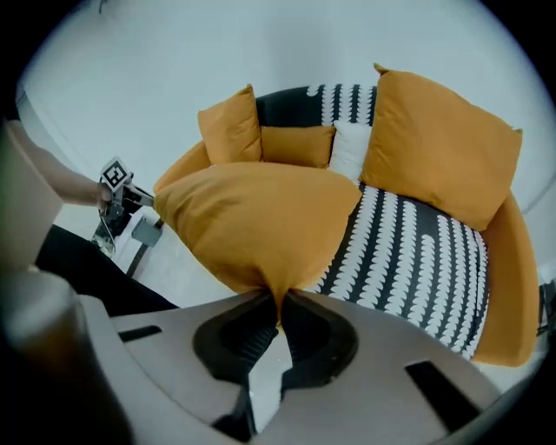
[request] Say which is nearer to the lens: the surface at (177, 120) or the surface at (365, 248).
A: the surface at (365, 248)
B: the surface at (177, 120)
[reply] A
[request] From the camera, how far is the surface at (216, 294)?
A: 789 millimetres
B: 362 millimetres
[reply] A
[request] Which sits in front relative to the camera, the surface at (322, 132) or the surface at (391, 170)?
A: the surface at (391, 170)
B: the surface at (322, 132)
[reply] A
[request] Distance, the surface at (391, 170) to the surface at (253, 107)?
A: 593 millimetres
B: 970 millimetres
[reply] A
[request] Is the distance from the camera to the surface at (253, 107) greater than the distance to the surface at (350, 237)?
A: No
B: Yes
[reply] B
[request] Distance from the surface at (322, 132) to the surface at (365, 248)?
A: 433 millimetres
B: 820 millimetres
[reply] A
